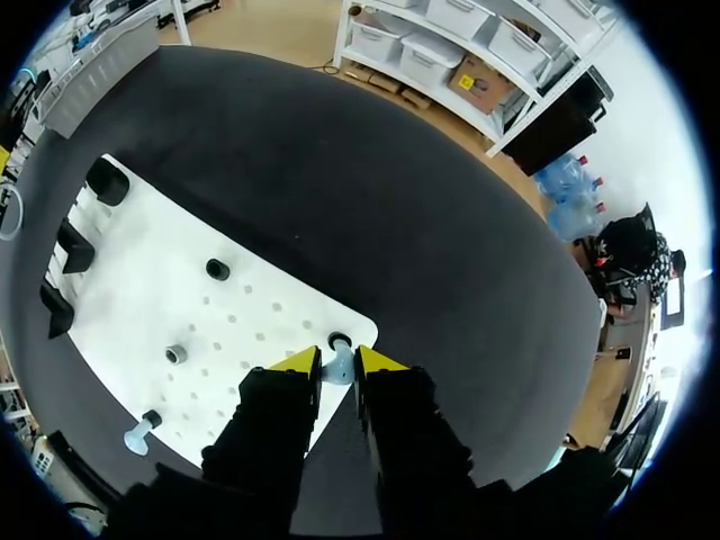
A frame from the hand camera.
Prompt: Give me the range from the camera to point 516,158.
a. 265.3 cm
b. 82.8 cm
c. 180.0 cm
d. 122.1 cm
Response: d

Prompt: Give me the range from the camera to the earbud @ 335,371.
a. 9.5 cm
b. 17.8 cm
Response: a

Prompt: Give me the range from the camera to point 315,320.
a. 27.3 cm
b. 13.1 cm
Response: b

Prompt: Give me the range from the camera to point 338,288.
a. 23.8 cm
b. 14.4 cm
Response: b

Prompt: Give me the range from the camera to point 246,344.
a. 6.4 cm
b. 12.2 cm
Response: b

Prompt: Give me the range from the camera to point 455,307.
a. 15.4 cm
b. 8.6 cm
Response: a

